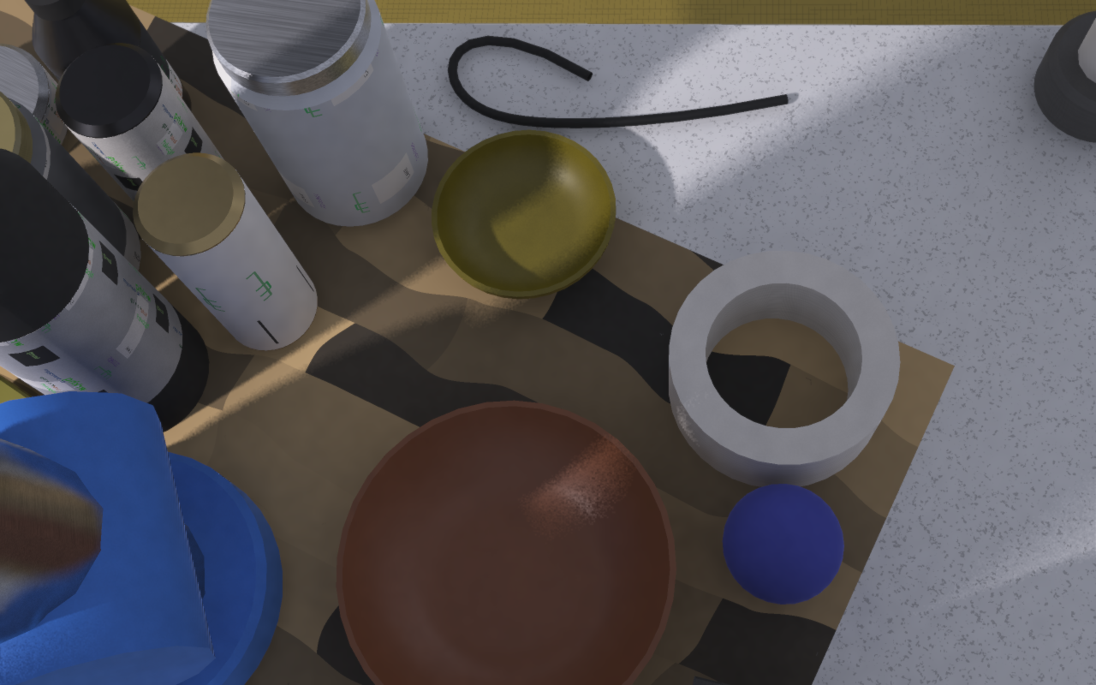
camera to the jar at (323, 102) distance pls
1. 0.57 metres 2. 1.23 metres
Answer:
1
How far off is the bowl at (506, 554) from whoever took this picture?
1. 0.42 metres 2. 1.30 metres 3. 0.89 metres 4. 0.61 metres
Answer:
4
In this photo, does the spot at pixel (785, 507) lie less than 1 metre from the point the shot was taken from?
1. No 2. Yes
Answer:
2
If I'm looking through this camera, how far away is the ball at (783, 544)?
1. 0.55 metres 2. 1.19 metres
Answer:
1
